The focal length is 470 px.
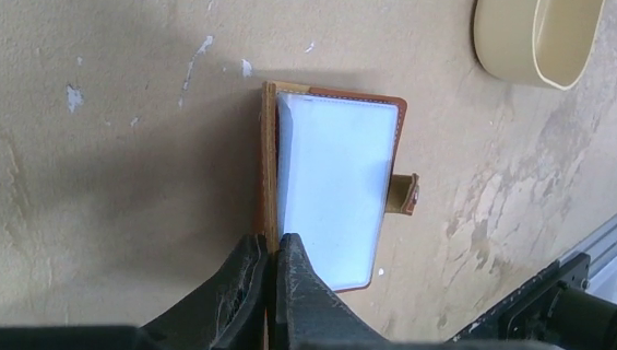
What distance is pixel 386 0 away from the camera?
246mm

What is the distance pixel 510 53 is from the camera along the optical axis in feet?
0.949

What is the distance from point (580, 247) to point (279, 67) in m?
0.503

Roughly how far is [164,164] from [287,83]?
6.6cm

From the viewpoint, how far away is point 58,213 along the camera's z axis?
0.529ft

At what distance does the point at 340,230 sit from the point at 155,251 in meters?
0.086

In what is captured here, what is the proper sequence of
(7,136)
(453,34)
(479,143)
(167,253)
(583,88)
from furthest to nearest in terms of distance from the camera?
(583,88)
(479,143)
(453,34)
(167,253)
(7,136)

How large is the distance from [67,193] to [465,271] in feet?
1.029

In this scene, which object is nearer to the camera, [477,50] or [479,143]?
[477,50]

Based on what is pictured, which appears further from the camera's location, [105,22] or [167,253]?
[167,253]

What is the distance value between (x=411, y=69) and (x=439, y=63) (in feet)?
0.095

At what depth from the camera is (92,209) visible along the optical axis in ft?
0.554

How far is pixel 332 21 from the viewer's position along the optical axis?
22.5 cm

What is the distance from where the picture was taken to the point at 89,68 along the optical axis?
6.17 inches

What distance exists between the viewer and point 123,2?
15.9 centimetres

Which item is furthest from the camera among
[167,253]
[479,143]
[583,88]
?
[583,88]

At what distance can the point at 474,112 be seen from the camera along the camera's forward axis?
333 millimetres

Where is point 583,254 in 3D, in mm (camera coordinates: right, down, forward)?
(327, 94, 562)

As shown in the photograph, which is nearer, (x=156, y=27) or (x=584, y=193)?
(x=156, y=27)

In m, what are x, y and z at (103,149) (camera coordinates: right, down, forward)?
(-0.074, -0.009, 0.167)

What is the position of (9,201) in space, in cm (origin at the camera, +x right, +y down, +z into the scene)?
(-9.8, 0.9, 15.0)

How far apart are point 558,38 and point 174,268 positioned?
1.027 feet

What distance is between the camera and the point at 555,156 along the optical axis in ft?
1.478
